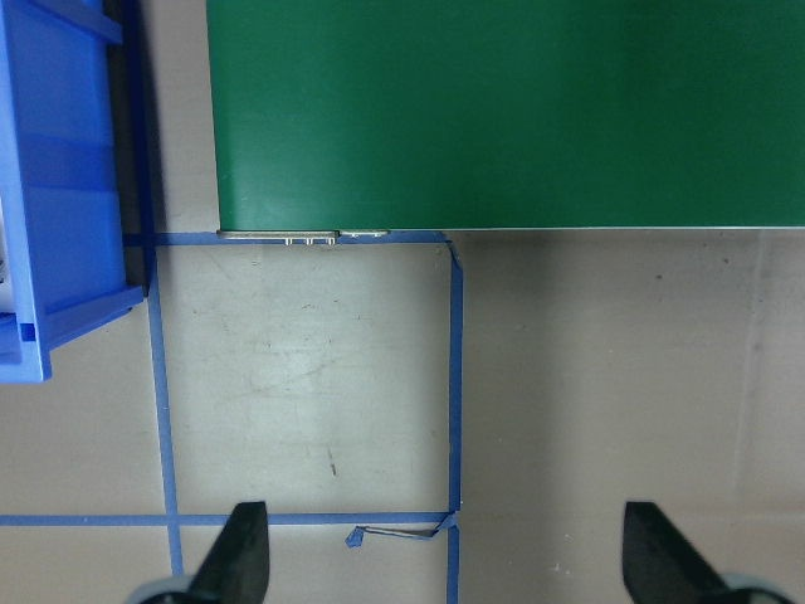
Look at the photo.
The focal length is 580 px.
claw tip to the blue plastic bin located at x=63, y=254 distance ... 12.5 inches.
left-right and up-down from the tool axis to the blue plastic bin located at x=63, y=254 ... 8.9 inches to the left; 2.6 inches up.
